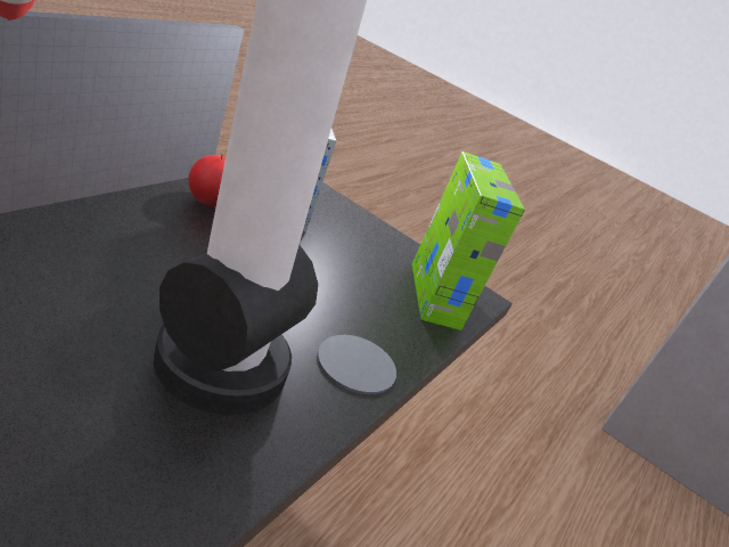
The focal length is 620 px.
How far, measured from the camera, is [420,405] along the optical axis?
1721 mm

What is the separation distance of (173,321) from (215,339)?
0.05 m

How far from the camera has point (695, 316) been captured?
1.67 m

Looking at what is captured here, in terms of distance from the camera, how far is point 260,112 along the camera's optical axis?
503 mm

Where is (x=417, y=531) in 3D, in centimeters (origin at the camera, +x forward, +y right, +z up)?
(136.6, 11.6, -56.6)

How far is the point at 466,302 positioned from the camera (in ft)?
2.92

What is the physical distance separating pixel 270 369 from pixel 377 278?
337 mm

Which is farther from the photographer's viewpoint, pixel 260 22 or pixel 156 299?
pixel 156 299

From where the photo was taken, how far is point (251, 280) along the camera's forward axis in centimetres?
58.0

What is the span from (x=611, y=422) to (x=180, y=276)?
165.2 cm

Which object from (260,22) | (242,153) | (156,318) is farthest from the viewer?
(156,318)

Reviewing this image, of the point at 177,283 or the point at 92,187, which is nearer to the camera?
the point at 177,283

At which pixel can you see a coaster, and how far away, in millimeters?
(357, 364), 765 millimeters

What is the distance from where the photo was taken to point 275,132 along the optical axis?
0.51 m

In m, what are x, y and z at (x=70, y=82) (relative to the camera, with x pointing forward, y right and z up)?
(0.975, -0.461, 0.299)

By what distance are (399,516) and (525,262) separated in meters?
1.62

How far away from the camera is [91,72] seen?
996 millimetres

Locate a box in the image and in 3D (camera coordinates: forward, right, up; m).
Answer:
[465,241], at (0.835, 0.135, 0.044)

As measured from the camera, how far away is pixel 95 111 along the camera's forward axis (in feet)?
3.41
